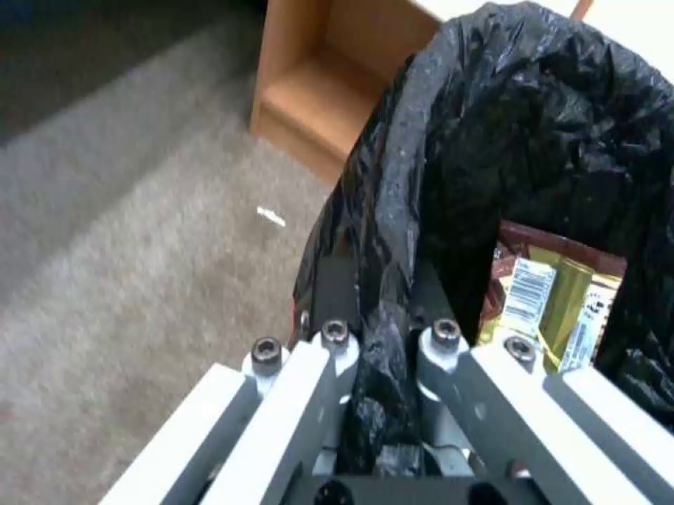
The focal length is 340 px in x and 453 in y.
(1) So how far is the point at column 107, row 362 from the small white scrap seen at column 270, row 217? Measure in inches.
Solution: 10 in
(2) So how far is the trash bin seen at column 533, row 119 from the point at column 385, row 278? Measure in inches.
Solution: 5 in
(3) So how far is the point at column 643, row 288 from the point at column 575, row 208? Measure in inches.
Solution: 2 in
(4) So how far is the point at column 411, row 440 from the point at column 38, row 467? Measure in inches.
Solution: 15 in
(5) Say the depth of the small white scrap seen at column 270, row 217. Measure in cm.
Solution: 54 cm
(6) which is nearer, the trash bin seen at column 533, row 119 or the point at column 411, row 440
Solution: the point at column 411, row 440
